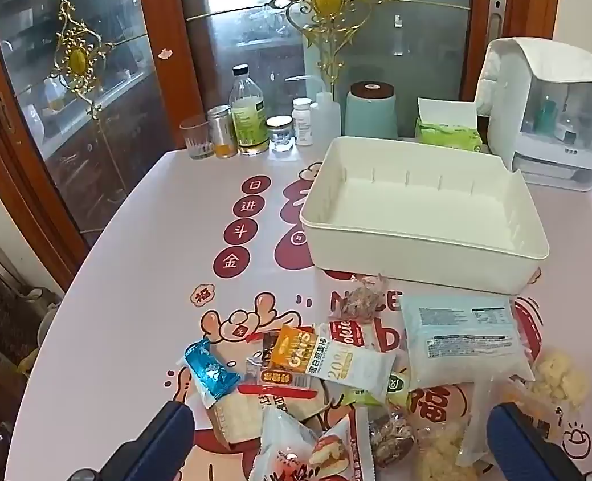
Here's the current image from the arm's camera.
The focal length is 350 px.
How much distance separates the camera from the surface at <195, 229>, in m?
Somewhere near 0.588m.
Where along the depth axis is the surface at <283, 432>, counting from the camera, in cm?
The camera is 27.2cm from the surface at <283, 432>.
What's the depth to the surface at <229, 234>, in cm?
Approximately 56.4cm.
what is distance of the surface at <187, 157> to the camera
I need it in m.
Somewhere near 0.810m.
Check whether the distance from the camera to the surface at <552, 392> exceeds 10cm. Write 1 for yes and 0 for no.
1
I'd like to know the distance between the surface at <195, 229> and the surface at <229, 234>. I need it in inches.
2.8in
